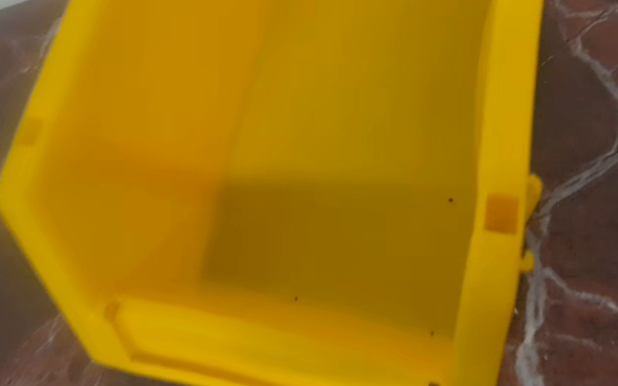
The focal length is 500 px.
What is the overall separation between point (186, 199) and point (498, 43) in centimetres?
12.4

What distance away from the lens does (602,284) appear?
15.4 cm

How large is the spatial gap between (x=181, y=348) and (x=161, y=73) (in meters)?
0.077

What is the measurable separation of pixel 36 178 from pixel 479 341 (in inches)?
4.32

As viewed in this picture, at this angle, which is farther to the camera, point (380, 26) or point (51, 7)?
point (51, 7)

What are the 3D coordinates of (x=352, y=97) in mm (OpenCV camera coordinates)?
(18, -35, 196)

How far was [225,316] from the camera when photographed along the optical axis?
153 millimetres

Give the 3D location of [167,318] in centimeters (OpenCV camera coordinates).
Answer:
(-3.7, 3.2, 15.8)

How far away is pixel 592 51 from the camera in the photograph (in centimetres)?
16.5

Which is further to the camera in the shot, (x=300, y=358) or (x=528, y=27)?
(x=300, y=358)

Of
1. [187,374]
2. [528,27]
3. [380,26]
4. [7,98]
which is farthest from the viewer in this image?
[7,98]

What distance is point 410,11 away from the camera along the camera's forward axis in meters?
0.193

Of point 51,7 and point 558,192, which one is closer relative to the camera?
point 558,192

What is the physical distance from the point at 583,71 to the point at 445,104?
0.172 feet

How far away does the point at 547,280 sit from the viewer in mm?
160

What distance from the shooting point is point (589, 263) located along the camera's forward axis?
0.513 feet

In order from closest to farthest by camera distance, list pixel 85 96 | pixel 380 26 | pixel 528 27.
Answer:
1. pixel 528 27
2. pixel 85 96
3. pixel 380 26

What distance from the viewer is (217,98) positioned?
193 mm

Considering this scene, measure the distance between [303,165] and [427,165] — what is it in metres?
0.048

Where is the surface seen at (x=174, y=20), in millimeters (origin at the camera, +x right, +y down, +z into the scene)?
(-40, -51, 166)

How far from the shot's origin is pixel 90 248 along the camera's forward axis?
0.157 m

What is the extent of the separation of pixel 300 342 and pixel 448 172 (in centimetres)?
7.5

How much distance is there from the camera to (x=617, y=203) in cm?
15.5
